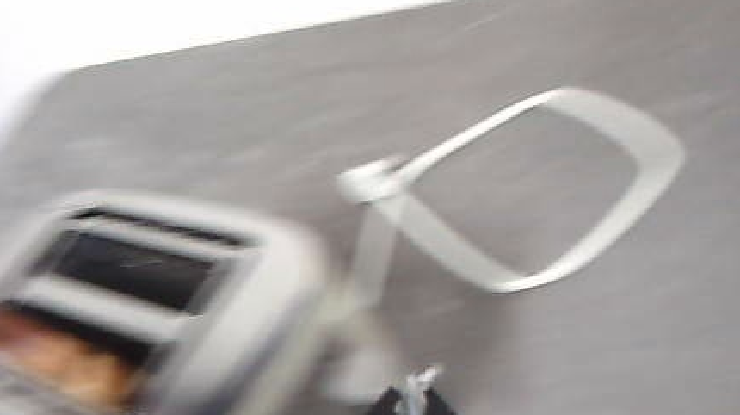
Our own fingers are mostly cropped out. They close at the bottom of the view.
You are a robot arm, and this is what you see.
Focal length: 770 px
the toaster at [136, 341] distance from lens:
39.7 centimeters
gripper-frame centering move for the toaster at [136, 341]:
left 14.6 centimeters, then down 11.4 centimeters
